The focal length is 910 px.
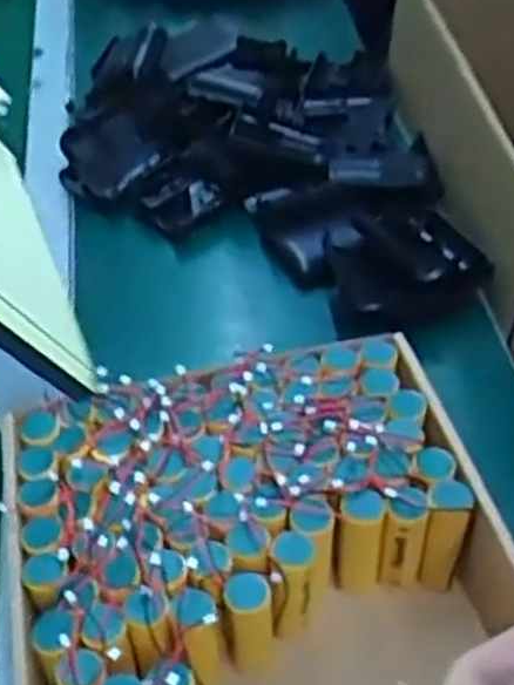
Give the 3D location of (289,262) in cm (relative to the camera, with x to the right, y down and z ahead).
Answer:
(2.4, -6.0, 69.3)

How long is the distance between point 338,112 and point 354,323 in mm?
243

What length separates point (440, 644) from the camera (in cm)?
47.1

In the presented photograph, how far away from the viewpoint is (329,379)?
52.3cm

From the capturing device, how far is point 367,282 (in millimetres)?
634

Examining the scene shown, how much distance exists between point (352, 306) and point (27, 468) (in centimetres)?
26.0

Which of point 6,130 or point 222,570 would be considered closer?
point 222,570

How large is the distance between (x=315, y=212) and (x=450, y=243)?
10.3cm

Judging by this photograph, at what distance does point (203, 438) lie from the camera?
490mm

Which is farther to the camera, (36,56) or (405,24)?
(36,56)

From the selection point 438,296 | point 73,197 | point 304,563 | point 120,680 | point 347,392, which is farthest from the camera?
point 73,197

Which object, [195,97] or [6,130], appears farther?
[6,130]

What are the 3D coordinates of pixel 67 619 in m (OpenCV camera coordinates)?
(-0.088, 0.128, 0.412)

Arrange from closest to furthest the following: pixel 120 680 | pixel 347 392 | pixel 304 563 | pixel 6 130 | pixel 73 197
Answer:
pixel 120 680 < pixel 304 563 < pixel 347 392 < pixel 73 197 < pixel 6 130

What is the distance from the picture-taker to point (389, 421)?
0.487 metres

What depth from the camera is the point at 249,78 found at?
2.686 feet

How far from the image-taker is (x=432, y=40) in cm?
81.1

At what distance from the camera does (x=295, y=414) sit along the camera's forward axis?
491mm

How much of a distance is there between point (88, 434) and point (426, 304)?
25.8cm

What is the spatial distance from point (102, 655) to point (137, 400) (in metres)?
0.150

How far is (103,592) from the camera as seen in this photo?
42.2 cm

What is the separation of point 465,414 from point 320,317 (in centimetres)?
12.7

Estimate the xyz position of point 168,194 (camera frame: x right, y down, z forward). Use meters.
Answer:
(-0.074, -0.123, 0.765)
